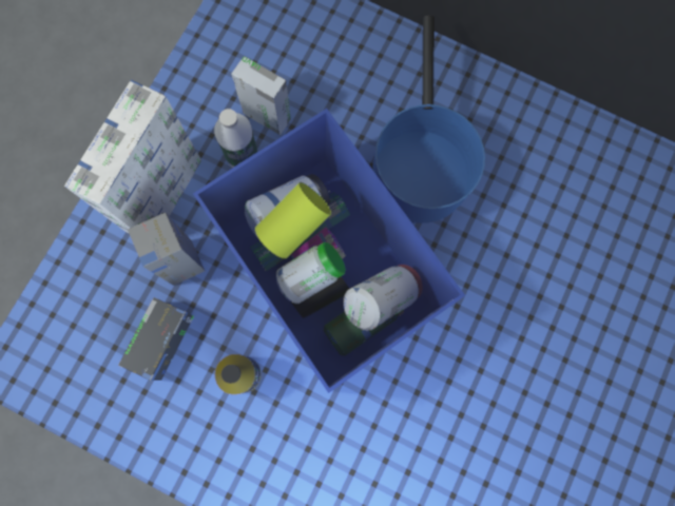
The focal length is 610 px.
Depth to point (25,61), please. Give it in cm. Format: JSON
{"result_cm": 219.0}

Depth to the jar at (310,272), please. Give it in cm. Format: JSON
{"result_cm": 99.6}

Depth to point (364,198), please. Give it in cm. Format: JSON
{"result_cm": 113.3}

